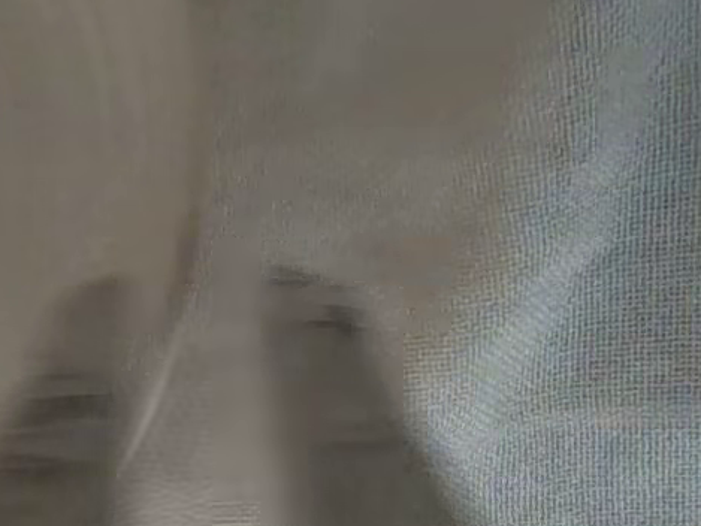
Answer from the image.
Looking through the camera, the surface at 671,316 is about 0.15 m away.
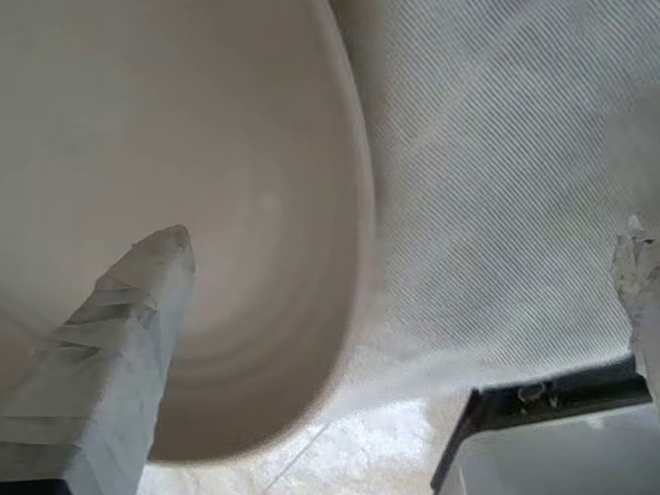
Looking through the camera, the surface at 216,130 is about 0.14 m away.
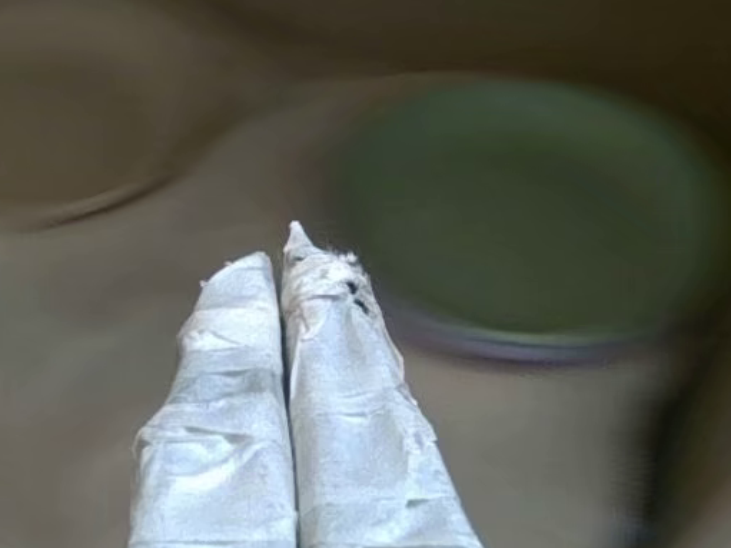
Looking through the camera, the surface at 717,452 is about 0.38 m away.
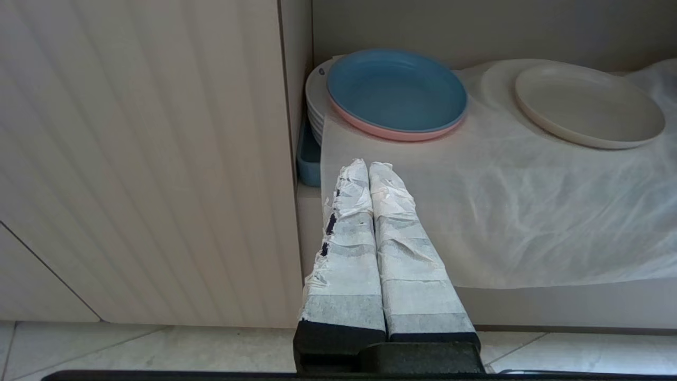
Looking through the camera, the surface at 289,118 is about 0.43 m away.
